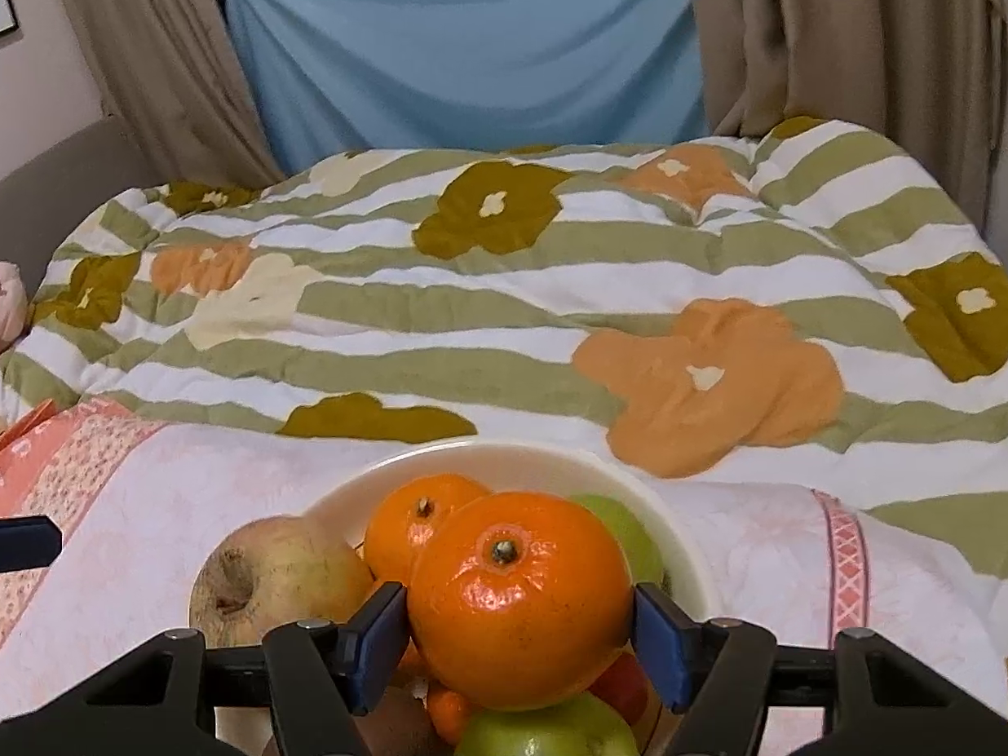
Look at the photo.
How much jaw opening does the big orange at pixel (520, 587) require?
4.9 cm
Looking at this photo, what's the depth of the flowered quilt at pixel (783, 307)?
61.5 cm
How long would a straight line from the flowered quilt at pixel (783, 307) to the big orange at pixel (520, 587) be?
60.6 cm
